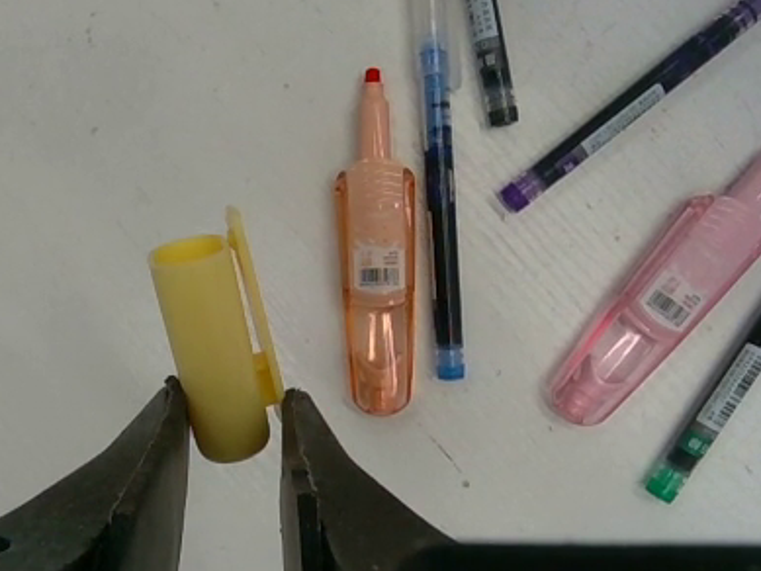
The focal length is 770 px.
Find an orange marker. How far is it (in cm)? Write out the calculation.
Pixel: (374, 190)
Edge pixels: (374, 69), (374, 413)
Apparent size = 413 - 69 = 344 px
True size: about 11.6 cm
Depth = focal length * true size / apparent size = 770 * 11.6 / 344 = 26.0 cm
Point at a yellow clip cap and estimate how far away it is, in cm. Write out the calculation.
Pixel: (231, 382)
Edge pixels: (194, 238), (252, 453)
Apparent size = sqrt((252 - 194)^2 + (453 - 238)^2) = 223 px
True size: about 4.0 cm
Depth = focal length * true size / apparent size = 770 * 4.0 / 223 = 13.8 cm
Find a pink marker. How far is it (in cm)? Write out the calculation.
Pixel: (713, 243)
Edge pixels: (655, 245), (717, 301)
Apparent size = sqrt((717 - 655)^2 + (301 - 245)^2) = 84 px
True size: about 2.6 cm
Depth = focal length * true size / apparent size = 770 * 2.6 / 84 = 23.8 cm
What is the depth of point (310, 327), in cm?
27.4
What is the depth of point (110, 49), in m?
0.28
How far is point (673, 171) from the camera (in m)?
0.25
